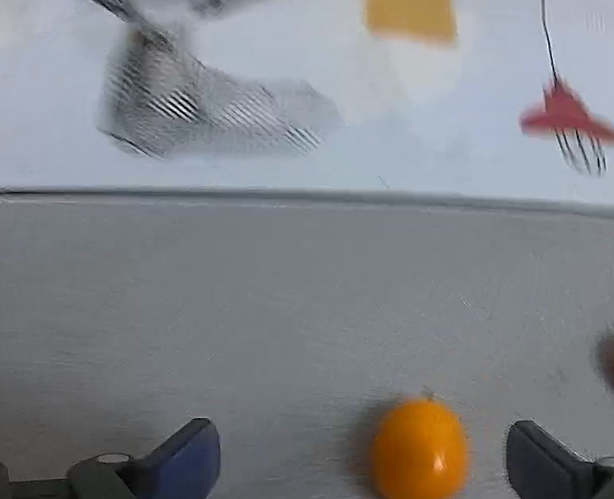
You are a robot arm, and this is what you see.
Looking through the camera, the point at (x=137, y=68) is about 31.0cm away.
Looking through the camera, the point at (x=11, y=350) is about 21.9cm away.
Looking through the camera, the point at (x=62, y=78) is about 30.3cm away.
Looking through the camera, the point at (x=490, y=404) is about 23.2cm away.
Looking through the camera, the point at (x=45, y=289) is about 23.7cm away.
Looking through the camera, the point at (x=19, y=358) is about 21.7cm away.
